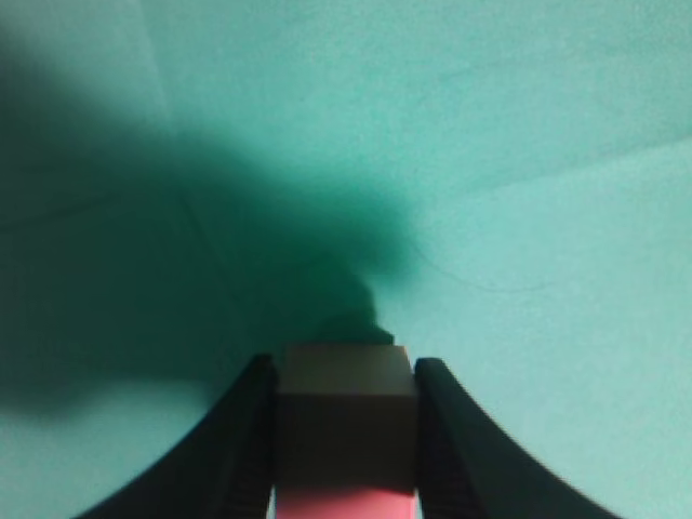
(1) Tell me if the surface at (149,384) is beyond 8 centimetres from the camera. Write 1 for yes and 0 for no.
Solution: 1
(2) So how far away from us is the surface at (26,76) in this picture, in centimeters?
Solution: 12 centimetres
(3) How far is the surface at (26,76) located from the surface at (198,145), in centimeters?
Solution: 4 centimetres
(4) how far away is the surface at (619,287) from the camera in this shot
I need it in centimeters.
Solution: 15 centimetres
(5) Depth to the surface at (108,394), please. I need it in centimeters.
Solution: 14 centimetres
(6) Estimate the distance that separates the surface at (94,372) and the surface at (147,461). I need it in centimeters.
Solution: 3 centimetres
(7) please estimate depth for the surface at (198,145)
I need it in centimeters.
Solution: 13 centimetres
